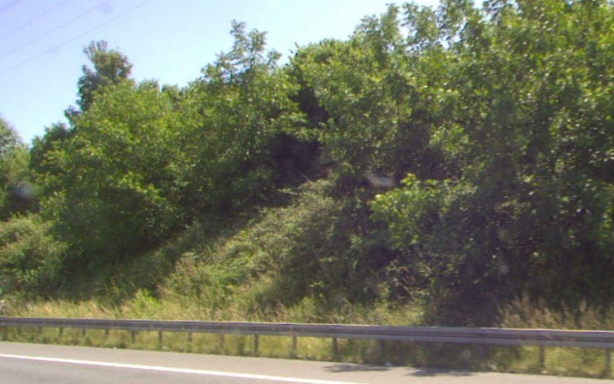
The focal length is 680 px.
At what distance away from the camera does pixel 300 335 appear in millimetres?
16593

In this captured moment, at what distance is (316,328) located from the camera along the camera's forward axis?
53.2 feet

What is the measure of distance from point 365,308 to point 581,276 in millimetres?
6416

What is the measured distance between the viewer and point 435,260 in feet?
65.2

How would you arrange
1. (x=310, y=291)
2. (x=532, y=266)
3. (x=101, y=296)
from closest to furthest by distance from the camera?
(x=532, y=266)
(x=310, y=291)
(x=101, y=296)

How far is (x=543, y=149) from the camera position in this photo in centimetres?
1578

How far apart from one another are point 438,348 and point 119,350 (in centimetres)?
935

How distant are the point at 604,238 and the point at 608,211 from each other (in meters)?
0.83

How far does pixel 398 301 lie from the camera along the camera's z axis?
19084 mm

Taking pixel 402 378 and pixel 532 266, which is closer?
pixel 402 378

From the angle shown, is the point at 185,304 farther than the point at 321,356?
Yes

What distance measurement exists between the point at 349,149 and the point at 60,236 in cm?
1942

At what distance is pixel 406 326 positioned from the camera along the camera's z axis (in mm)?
17316

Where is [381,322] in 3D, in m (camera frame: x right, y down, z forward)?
(2.02, 3.43, 18.41)

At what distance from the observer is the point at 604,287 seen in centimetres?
1561

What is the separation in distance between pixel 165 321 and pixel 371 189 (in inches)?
362

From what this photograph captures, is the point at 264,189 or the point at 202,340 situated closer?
the point at 202,340

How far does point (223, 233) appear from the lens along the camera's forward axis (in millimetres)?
29185

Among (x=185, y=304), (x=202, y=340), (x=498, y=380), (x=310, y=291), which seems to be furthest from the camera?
(x=185, y=304)

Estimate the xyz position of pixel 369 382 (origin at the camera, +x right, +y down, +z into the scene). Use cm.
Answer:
(102, 310, 1130)

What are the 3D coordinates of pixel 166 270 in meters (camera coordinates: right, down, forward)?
(-5.24, 2.94, 27.26)

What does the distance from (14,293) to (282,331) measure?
2016 centimetres

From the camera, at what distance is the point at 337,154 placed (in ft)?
87.5
